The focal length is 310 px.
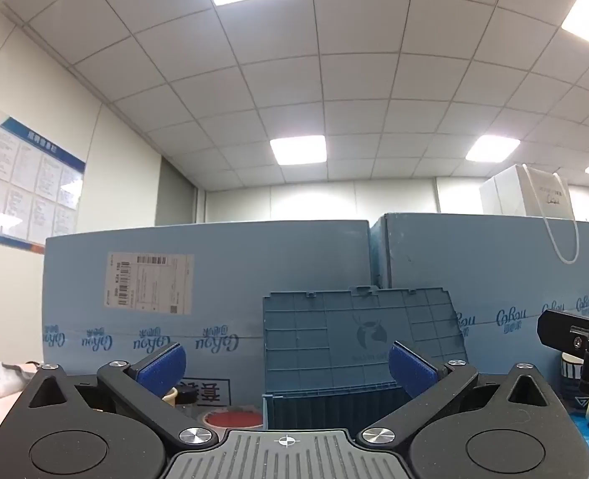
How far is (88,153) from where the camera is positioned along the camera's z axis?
213.9 centimetres

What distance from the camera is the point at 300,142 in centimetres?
332.8

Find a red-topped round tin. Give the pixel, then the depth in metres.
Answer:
(234, 420), 0.268 metres

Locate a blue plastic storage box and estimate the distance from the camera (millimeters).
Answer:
(329, 406), 238 millimeters

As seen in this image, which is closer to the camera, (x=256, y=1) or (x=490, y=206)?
(x=490, y=206)

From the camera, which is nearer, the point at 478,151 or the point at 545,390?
the point at 545,390

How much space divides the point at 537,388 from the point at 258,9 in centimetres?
217.3

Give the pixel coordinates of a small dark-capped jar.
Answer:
(180, 396)

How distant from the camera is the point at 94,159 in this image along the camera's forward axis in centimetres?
221.4

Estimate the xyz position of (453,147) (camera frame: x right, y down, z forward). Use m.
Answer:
(1.883, -1.131, 3.282)

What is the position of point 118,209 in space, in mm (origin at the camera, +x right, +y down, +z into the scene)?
(-1622, -304, 2558)

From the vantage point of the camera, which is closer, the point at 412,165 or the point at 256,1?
the point at 256,1

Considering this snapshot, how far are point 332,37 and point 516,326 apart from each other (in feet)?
7.092

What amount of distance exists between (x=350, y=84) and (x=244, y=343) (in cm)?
253.8

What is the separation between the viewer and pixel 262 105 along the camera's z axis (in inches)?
104.63

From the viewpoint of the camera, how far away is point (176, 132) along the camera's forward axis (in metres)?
2.975

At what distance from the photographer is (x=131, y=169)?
9.144ft

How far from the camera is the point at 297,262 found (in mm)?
367

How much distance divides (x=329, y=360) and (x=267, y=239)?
16.7cm

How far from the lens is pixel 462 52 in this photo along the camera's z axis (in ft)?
5.955
